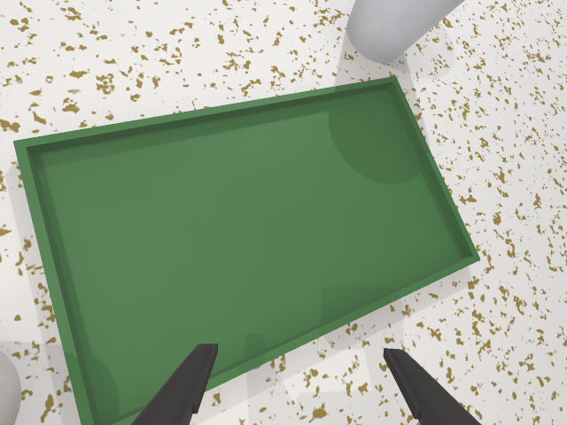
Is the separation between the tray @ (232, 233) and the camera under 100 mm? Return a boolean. False
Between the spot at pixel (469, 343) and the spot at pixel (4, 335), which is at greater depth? spot at pixel (469, 343)
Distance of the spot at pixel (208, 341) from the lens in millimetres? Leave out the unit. 185
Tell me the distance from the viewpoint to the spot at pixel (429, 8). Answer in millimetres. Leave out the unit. 219
